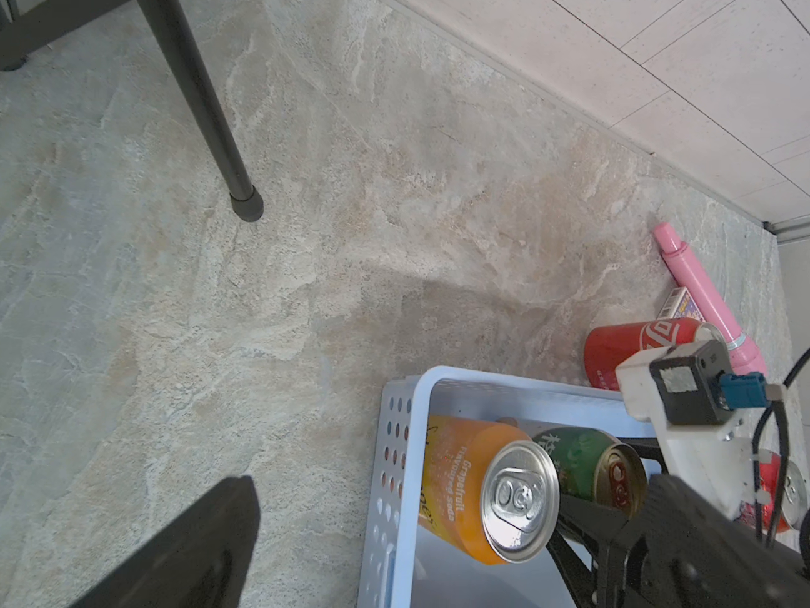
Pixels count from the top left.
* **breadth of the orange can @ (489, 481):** 3 inches
